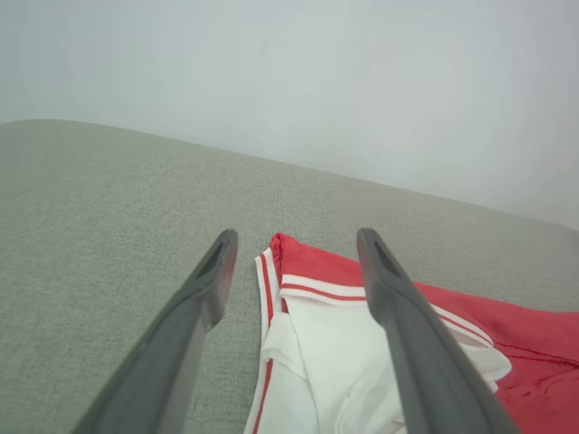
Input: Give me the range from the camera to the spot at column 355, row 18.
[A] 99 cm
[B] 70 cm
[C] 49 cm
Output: C
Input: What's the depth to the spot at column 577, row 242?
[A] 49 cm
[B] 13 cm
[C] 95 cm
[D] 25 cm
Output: A
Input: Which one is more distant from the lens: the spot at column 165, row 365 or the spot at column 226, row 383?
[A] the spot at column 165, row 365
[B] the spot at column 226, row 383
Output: B
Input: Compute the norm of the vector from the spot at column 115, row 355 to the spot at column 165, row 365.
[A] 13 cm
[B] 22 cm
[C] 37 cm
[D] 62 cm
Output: A
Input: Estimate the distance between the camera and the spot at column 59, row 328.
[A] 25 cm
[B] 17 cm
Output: B
